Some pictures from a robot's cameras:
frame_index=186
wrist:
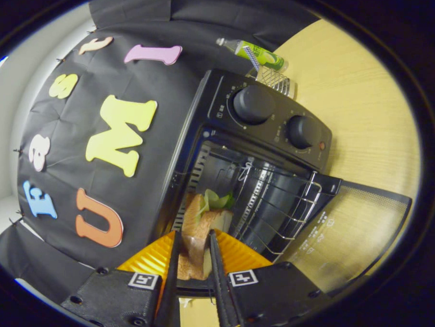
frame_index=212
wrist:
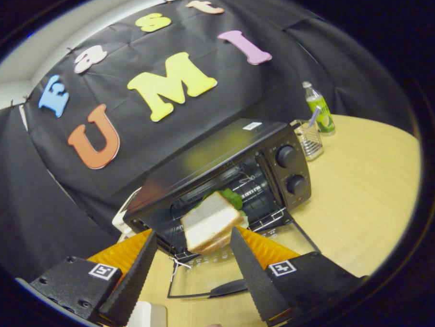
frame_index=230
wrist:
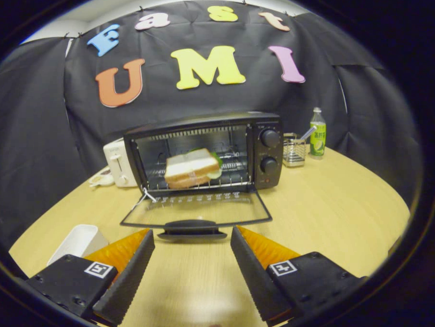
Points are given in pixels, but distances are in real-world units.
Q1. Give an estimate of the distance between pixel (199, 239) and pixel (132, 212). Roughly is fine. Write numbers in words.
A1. fourteen centimetres

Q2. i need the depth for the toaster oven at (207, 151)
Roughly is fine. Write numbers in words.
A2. thirty-five centimetres

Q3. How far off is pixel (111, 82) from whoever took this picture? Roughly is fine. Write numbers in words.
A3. sixty-two centimetres

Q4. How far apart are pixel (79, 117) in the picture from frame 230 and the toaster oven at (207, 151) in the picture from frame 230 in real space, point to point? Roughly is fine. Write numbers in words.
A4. eighty-eight centimetres

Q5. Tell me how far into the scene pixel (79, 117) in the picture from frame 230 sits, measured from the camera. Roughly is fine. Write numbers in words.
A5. sixty-three centimetres

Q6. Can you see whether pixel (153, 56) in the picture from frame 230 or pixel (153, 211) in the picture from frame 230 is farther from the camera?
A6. pixel (153, 56) in the picture from frame 230

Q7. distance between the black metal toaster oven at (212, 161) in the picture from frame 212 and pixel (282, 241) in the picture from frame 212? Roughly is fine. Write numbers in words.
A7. twenty-one centimetres

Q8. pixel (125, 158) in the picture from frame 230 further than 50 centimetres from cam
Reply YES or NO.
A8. NO

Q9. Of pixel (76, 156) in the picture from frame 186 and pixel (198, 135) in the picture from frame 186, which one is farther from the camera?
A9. pixel (76, 156) in the picture from frame 186

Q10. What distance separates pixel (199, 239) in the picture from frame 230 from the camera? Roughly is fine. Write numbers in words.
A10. twenty-four centimetres

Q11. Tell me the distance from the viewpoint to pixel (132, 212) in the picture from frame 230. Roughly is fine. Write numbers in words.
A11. twenty-six centimetres

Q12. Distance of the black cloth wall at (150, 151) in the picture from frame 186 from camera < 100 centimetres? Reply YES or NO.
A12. YES

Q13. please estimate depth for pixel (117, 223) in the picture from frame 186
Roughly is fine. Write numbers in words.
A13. fifty-five centimetres

